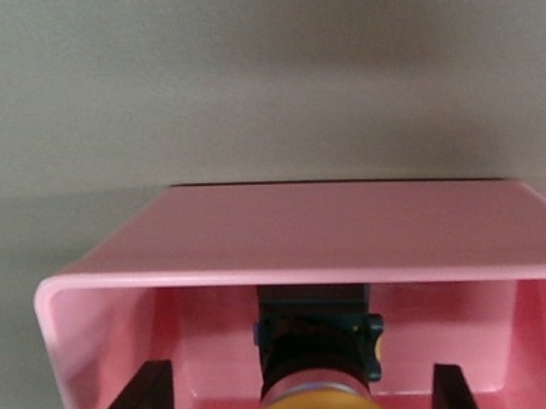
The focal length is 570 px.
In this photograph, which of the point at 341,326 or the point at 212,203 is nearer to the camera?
the point at 341,326

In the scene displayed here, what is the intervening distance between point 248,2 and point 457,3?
2.50 inches

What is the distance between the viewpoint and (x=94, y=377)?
0.157 meters

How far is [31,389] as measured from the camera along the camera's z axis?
0.243 metres

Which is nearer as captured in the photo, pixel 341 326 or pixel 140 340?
pixel 341 326

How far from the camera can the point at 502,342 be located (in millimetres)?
213

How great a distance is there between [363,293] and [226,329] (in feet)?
0.249

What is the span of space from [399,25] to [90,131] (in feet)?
0.349

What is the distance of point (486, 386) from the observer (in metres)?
0.223

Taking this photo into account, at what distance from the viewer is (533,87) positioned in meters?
0.173

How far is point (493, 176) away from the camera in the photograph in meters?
0.188

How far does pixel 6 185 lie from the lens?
0.206 metres

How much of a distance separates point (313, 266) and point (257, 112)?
0.070 meters

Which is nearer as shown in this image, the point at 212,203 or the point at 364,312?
the point at 364,312

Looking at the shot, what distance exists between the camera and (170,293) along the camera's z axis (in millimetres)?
212

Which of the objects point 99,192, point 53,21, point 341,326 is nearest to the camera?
point 341,326

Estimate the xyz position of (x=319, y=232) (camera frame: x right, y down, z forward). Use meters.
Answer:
(0.013, 0.008, 0.155)

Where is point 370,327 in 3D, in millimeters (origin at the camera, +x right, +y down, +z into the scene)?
(28, 35, 163)

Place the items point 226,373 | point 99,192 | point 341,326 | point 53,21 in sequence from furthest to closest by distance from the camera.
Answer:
1. point 226,373
2. point 99,192
3. point 53,21
4. point 341,326

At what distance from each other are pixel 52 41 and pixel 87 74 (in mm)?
14

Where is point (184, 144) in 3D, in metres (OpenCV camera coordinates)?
(-0.029, -0.020, 0.194)

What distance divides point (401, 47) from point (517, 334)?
117mm

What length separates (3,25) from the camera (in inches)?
7.19
